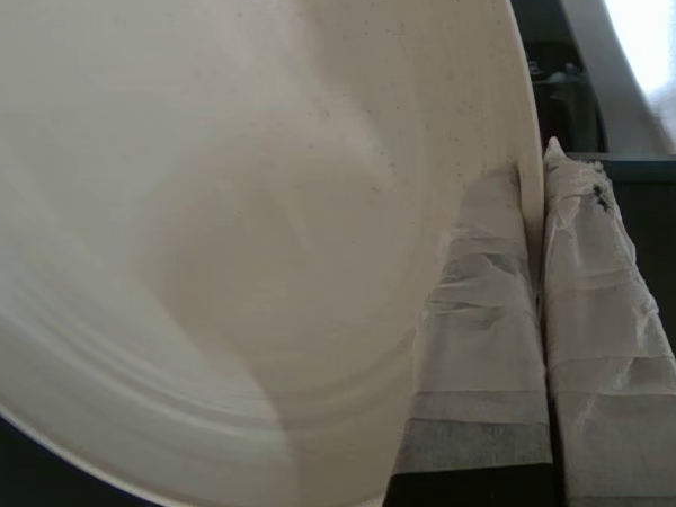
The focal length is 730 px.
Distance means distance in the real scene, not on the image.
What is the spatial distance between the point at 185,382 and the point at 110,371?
20 millimetres

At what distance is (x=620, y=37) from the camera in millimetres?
490

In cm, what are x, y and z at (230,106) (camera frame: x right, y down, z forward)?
(-2.6, -3.7, 18.8)

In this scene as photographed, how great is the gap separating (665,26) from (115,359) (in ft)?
1.43

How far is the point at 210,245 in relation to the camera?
0.21 meters

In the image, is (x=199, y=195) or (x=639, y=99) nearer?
(x=199, y=195)

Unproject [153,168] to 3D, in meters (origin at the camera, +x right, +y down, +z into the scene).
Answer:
(-0.048, -0.023, 0.205)

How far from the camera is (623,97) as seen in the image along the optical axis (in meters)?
0.51

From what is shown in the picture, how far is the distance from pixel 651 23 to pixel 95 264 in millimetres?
424

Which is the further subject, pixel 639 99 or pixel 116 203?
pixel 639 99

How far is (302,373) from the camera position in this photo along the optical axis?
0.20 metres

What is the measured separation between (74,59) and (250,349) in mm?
88

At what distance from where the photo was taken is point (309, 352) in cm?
19.9

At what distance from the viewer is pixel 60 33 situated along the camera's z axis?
0.642ft

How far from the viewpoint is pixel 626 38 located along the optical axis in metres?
0.49

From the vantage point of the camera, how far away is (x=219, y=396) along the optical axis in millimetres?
209

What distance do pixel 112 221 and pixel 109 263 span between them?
0.039ft

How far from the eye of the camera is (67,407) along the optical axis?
21.0 centimetres

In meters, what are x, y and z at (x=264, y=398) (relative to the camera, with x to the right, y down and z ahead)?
(-0.019, 0.039, 0.204)

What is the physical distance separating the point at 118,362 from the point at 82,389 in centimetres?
1.1
